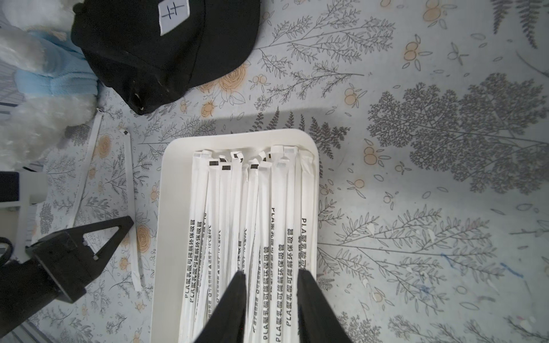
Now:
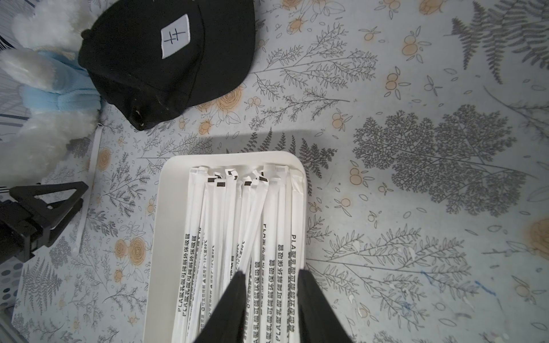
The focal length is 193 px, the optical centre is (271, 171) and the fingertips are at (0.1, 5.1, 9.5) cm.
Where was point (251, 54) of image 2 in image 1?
[256, 28]
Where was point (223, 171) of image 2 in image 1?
[228, 154]
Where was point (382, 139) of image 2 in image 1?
[400, 114]
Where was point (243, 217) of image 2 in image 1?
[250, 201]
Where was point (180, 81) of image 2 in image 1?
[180, 59]
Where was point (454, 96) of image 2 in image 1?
[482, 64]
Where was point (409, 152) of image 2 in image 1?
[430, 127]
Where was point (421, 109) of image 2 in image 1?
[444, 80]
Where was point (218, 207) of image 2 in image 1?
[224, 191]
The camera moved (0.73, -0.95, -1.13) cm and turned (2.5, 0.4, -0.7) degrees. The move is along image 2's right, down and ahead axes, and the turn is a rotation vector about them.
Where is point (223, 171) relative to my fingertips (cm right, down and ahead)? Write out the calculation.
In image 1: (228, 154)
Lens distortion: small
With the camera's turn undone = (228, 154) rotated by (-2.5, -0.4, 0.7) degrees = (227, 162)
Shift in y = 162 - 171 = -9 px, too small to triangulate
Depth ~ 24.7 cm
Right of the camera = (x - centre x) * depth / focal length = (223 - 271) * 24.7 / 193 = -6.1 cm
Down from the camera = (y - centre y) * depth / focal length = (171 - 171) * 24.7 / 193 = 0.0 cm
From the fingertips = (right, down, depth) - fingertips = (-6.1, 0.0, 24.7) - (0.1, 5.1, 9.5) = (-6.2, -5.1, 15.2) cm
Between the fingers? no
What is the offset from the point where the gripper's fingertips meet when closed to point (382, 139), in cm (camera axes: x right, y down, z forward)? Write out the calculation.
In image 1: (400, 114)
Lens distortion: small
With the camera's turn undone = (400, 114) rotated by (-2.5, -0.4, 0.7) degrees = (397, 125)
Shift in x = 397 - 382 = 15 px
Pixels from centre = 397 - 271 = 126 px
Depth = (focal length * move right - pixels from centre * move ahead) / shift = (193 * 0.73 - 126 * (-1.13)) / 15 = (140.89 - (-142.38)) / 15 = 283.27 / 15 = 18.9 cm
Right of the camera = (x - centre x) * depth / focal length = (382 - 271) * 18.9 / 193 = 10.9 cm
Down from the camera = (y - centre y) * depth / focal length = (139 - 171) * 18.9 / 193 = -3.1 cm
From the fingertips = (right, down, depth) - fingertips = (10.9, -3.1, 18.9) - (0.1, 5.1, 9.5) = (10.8, -8.2, 9.4) cm
Between the fingers? no
